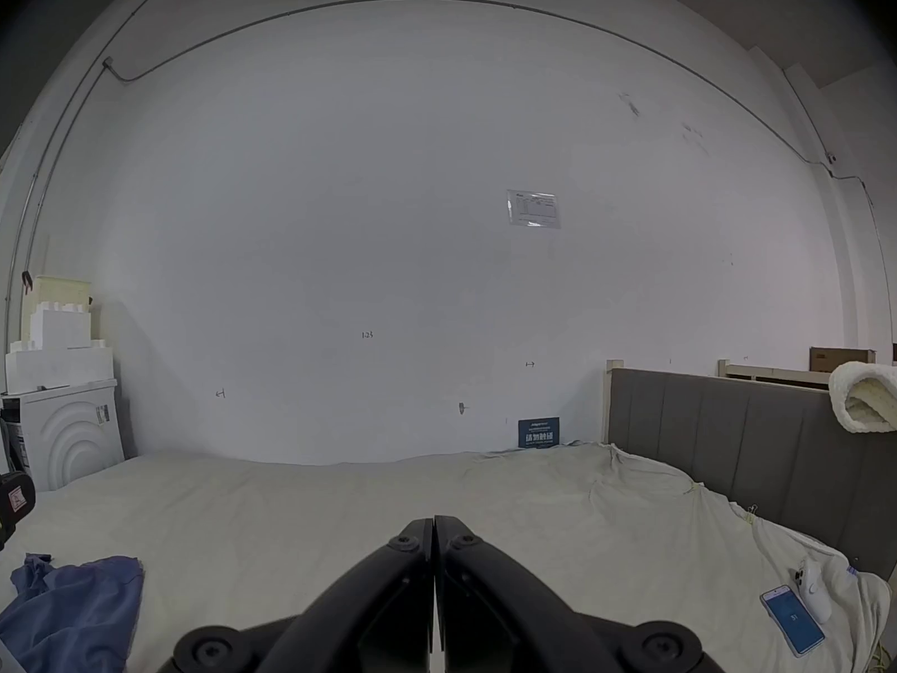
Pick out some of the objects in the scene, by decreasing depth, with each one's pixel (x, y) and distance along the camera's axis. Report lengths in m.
- dark blue box: [543, 432]; 1.220 m
- white paper sign: [525, 208]; 1.138 m

